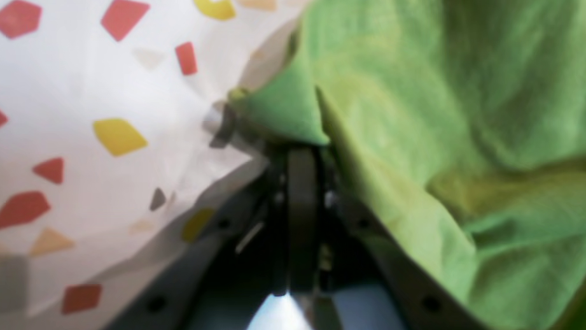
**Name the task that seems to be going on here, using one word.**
Grasping

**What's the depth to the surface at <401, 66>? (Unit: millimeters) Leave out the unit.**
134

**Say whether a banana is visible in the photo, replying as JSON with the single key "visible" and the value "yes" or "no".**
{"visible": "no"}

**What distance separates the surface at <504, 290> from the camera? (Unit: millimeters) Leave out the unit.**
145

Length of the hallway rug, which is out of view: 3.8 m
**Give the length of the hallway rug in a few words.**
3.8 m long

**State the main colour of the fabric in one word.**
Green

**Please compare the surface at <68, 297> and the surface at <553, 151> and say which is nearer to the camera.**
surface at <68, 297>

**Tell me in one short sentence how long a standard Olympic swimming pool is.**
A standard Olympic swimming pool is 50 metres long.

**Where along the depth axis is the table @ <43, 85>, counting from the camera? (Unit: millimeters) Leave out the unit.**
91

